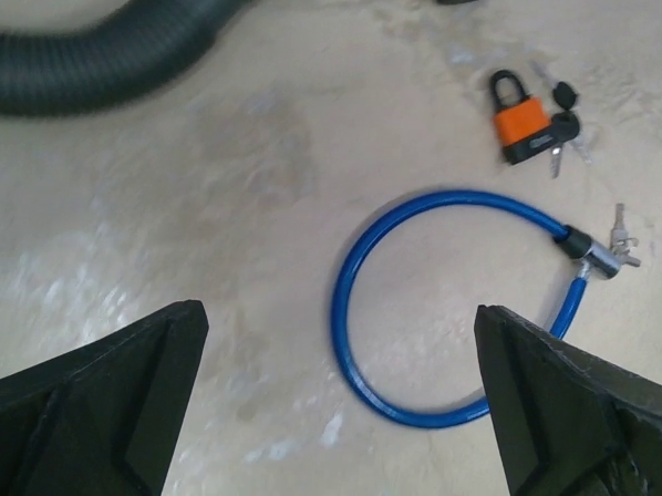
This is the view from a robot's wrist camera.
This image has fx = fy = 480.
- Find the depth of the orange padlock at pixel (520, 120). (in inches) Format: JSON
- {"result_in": 14.5}
